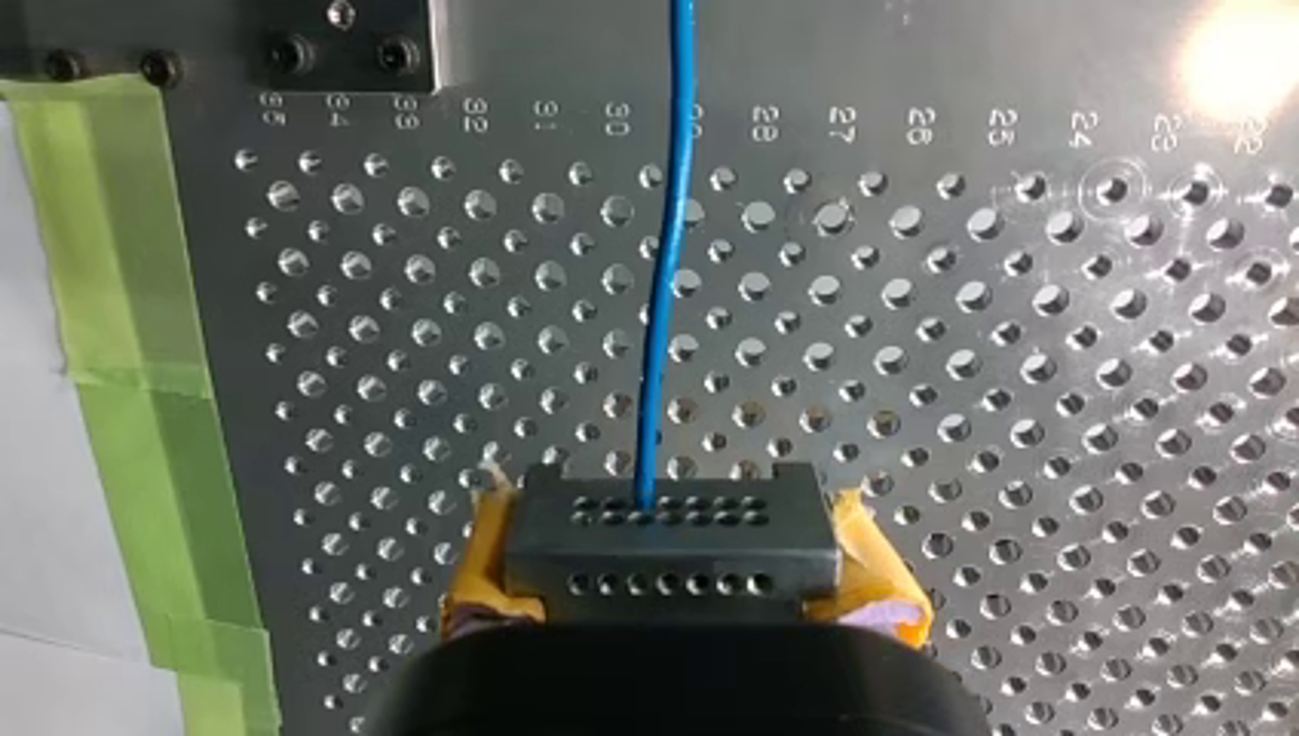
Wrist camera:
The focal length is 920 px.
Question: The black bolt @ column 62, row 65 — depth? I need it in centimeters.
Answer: 26.6 cm.

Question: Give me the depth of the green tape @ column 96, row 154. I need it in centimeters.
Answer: 27.7 cm.

